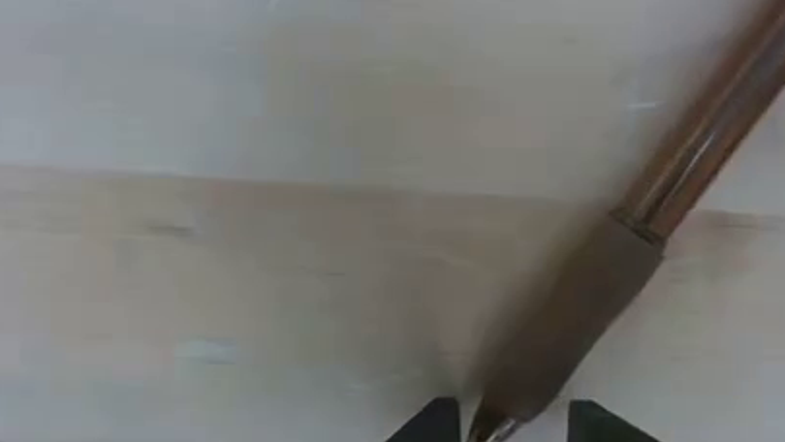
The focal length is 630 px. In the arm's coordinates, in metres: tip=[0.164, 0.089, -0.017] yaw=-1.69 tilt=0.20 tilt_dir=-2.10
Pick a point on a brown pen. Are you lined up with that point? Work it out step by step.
Brown pen: at (689, 175)
Spot straight below the gripper: (513, 414)
Error right in the image ≈ 0.027 m
Error up in the image ≈ 0.041 m
Image right, in the arm's axes = (cos(yaw), sin(yaw)) = (cos(-1.69), sin(-1.69)) = (-0.119, -0.993)
Image up, in the arm's axes = (-sin(yaw), cos(yaw)) = (0.993, -0.119)
Move = error right × image right + error up × image up = 0.027 × (-0.119, -0.993) + 0.041 × (0.993, -0.119) = (0.037, -0.032) m
New position = tip + move = (0.164, 0.089) + (0.037, -0.032) = (0.201, 0.057) m
Distance to move = √(0.037² + (-0.032)²) = 0.049 m
Lined up (within 0.02 m)? 0.049 ≥ 0.02, so no
